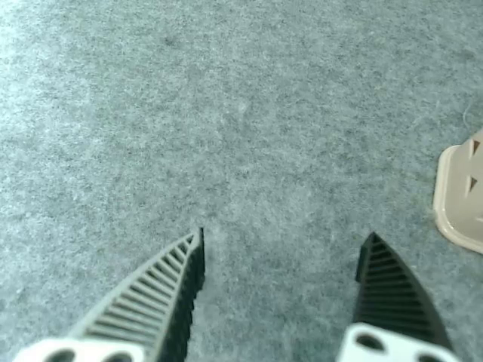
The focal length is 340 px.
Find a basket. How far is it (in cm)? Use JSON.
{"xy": [462, 204], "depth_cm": 17.0}
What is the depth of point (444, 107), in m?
0.218
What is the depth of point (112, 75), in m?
0.201
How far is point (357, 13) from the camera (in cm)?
24.3
